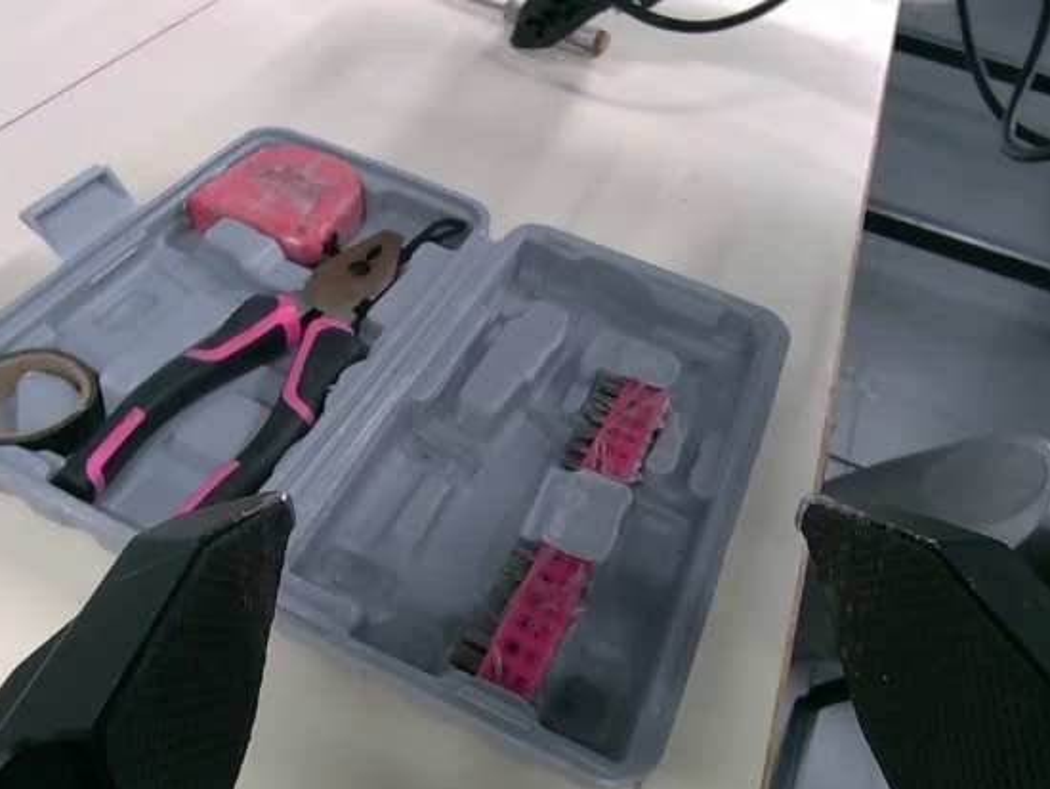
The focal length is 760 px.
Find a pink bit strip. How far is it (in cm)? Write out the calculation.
Position in the image: (543, 606)
Edges: (508, 607), (563, 633)
Size in the image = √((563 - 508)² + (633 - 607)²) = 61 px
Real size ≈ 1.7 cm
Depth = focal length · real size / size in the image = 760 · 1.7 / 61 = 21.2 cm
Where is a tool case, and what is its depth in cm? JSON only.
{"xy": [428, 472], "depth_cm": 24.5}
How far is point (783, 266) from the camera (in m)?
0.355
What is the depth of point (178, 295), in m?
0.280
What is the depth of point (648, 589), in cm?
22.9
